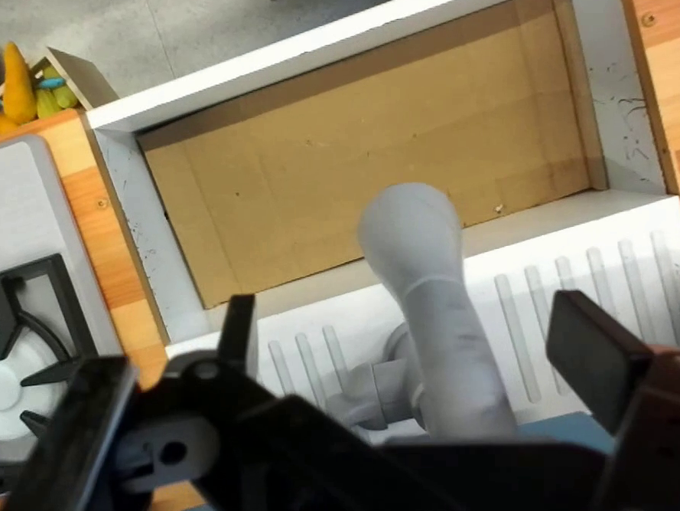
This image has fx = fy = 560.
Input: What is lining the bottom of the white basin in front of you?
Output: A flat sheet of brown cardboard lies in the bottom of the basin.
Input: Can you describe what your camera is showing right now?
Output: I see a grey tap over a white sink lined with cardboard, set in a wooden counter beside a stove with a black grate, with some yellow and green toy-like produce in a box at the upper left and dark gripper parts in the foreground.
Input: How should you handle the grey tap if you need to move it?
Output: Grip it gently and turn it slowly about its base, without pulling it upward or forcing it.
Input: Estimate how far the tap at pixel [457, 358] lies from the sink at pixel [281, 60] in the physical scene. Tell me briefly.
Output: Somewhere around 27.8 cm.
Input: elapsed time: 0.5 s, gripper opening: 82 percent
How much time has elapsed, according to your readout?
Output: The elapsed time is 0.5 s.
